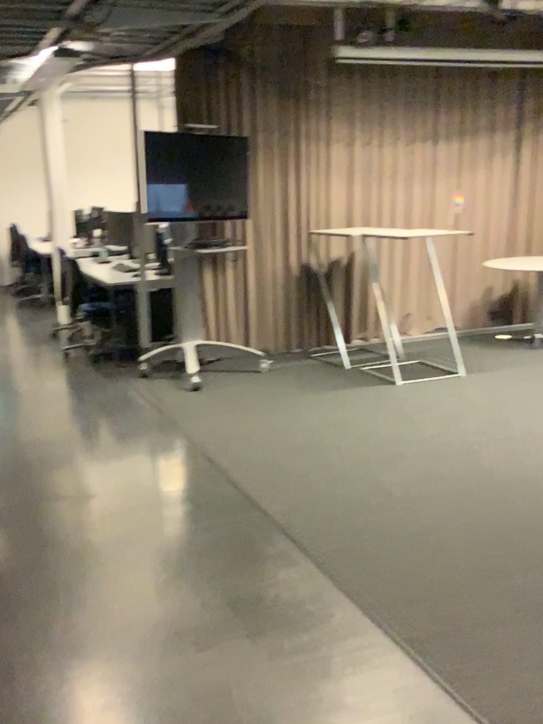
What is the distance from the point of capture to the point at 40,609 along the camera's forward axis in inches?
114

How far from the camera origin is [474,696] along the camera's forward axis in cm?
238

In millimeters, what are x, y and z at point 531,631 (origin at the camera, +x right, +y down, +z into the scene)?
(884, 920, 2719)

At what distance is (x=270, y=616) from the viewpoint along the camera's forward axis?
113 inches

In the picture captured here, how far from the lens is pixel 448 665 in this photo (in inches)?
99.8

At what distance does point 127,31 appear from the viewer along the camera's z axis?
10.6 feet

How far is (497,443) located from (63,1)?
10.8ft

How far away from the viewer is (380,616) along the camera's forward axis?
9.33 ft

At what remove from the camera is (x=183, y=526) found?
3645mm

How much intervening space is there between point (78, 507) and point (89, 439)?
1.02 meters

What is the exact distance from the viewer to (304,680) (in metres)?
2.48

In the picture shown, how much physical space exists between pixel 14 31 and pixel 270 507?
233 cm

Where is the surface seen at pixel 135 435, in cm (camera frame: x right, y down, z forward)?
(-85, 46, 490)

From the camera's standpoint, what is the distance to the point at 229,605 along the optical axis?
2937mm

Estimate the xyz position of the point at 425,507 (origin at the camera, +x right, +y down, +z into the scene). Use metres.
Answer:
(0.73, 0.69, 3.81)
